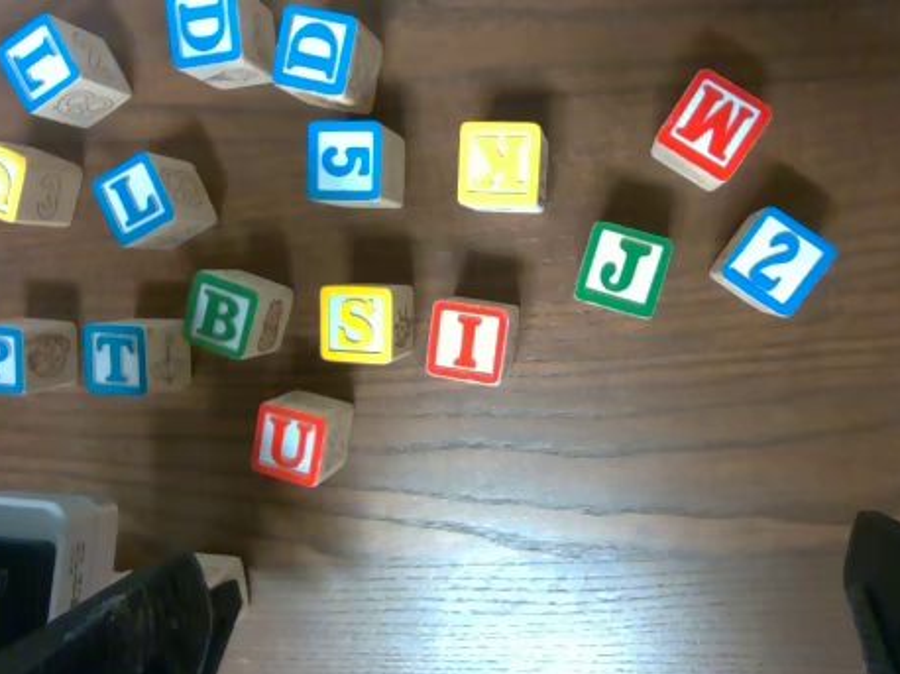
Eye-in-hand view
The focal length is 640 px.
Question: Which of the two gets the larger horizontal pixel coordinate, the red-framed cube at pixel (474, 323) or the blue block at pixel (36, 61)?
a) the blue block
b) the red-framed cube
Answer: b) the red-framed cube

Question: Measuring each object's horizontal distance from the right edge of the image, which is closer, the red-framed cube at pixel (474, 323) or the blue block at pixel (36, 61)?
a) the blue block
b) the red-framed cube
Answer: b) the red-framed cube

